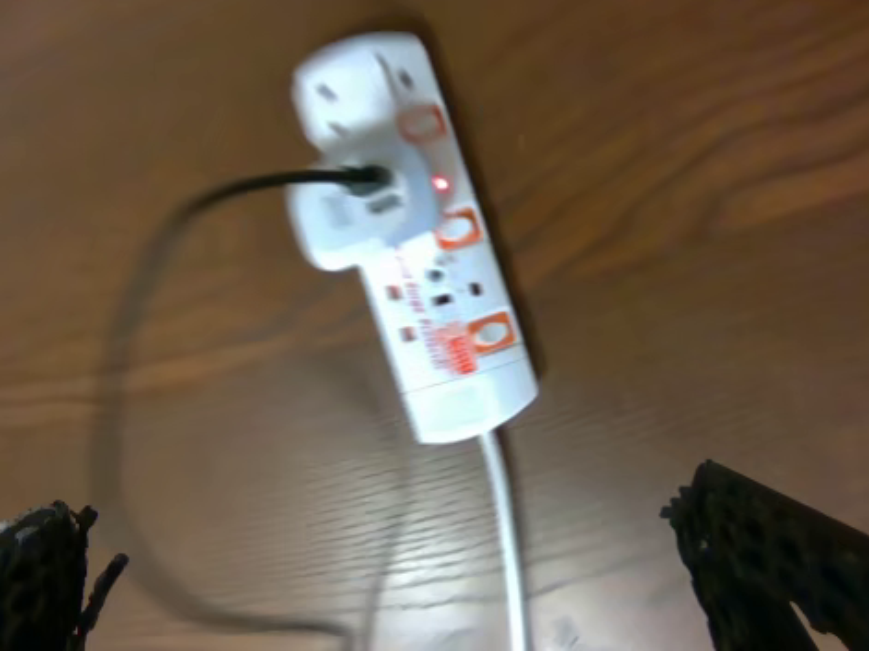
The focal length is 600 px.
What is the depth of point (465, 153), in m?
0.314
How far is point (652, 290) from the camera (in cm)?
29.6
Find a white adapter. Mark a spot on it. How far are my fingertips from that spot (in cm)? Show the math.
Where the fingertips would meet: pixel (358, 536), depth ≈ 9.5 cm
White adapter: pixel (412, 236), depth ≈ 27.5 cm
Ahead = object depth − fingertip depth = 27.5 − 9.5 = 18.0 cm
Right of the fingertips ≈ 2.4 cm
Down from the fingertips ≈ -7.1 cm
Distance = √(ahead² + right² + down²) = √(18.0² + 2.4² + (-7.1)²) = 19.5 cm
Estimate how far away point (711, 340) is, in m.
0.291
